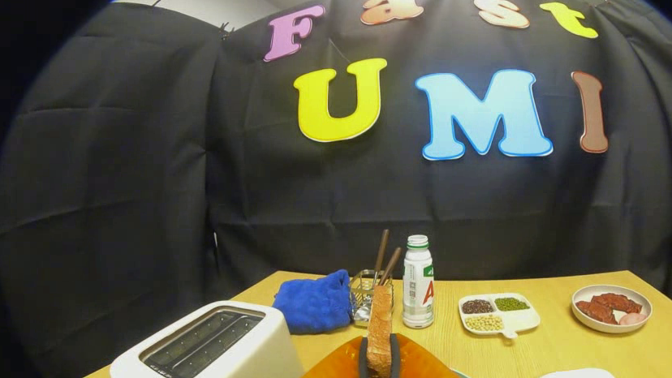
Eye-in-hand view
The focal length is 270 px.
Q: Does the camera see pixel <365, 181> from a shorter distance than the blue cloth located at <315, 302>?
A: nope
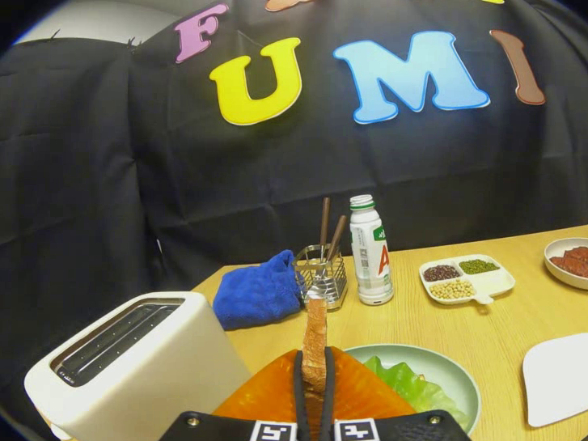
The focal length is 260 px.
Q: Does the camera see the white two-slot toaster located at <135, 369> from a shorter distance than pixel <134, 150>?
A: yep
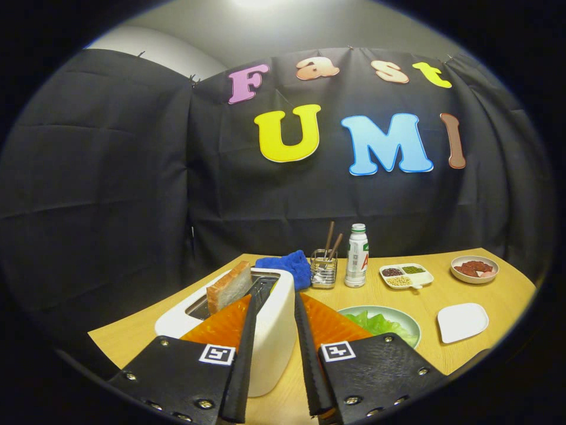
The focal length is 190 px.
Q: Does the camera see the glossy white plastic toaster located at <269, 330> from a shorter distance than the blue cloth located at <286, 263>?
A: yep
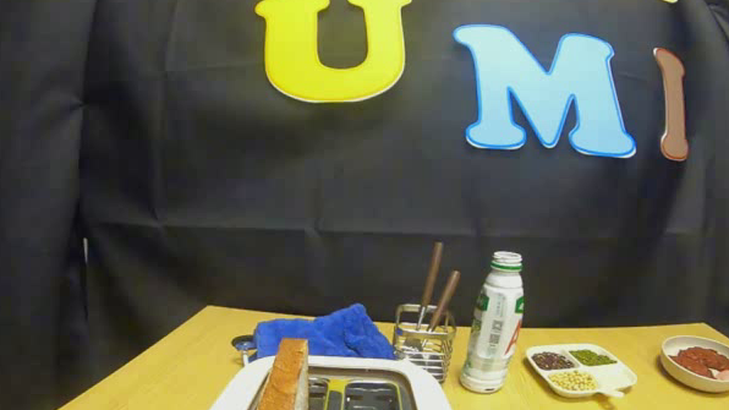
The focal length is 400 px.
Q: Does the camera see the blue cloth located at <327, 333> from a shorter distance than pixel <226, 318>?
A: yep
